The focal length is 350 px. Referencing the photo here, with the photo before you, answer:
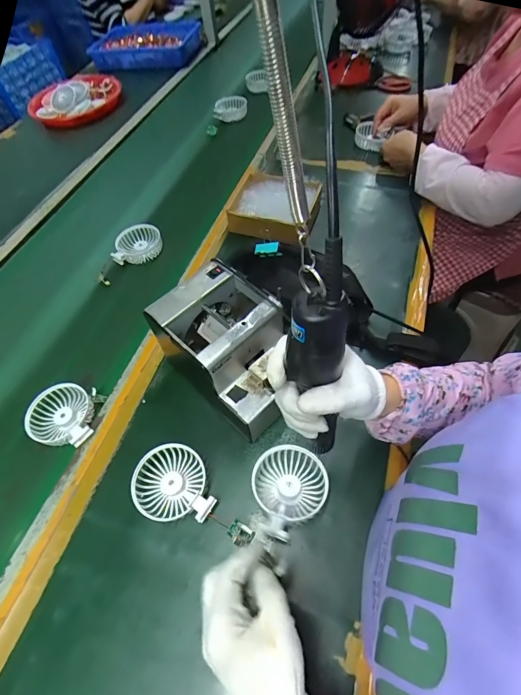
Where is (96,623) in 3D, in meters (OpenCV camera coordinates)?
(-0.182, 0.306, 0.388)

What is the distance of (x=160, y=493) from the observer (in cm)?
43.6

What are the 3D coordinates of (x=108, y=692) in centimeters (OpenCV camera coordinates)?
(-15.5, 35.2, 35.7)

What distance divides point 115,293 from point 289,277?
329 millimetres

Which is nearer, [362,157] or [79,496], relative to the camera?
[79,496]

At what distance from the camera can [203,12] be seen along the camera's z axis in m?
0.943

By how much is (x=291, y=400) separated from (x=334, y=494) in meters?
0.213

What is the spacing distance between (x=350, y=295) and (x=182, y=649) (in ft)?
1.624

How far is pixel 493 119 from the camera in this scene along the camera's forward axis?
63.5cm

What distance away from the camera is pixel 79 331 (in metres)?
0.660

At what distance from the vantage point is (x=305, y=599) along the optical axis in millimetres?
390

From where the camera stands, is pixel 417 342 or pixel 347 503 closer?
pixel 347 503

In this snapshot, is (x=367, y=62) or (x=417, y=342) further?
(x=367, y=62)

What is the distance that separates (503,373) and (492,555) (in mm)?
204

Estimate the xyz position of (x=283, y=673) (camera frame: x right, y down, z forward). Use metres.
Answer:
(0.017, 0.241, 0.259)

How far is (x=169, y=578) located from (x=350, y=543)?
0.694 feet

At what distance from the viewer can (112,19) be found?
1.114m

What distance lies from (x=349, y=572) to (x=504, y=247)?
74.1 cm

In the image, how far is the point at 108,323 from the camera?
67.0 cm

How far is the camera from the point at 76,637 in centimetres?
38.4

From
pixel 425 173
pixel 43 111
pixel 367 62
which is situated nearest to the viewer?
pixel 425 173

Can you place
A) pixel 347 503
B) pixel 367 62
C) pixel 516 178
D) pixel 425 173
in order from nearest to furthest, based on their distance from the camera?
pixel 347 503
pixel 516 178
pixel 425 173
pixel 367 62

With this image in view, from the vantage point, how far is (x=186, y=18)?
1011 millimetres
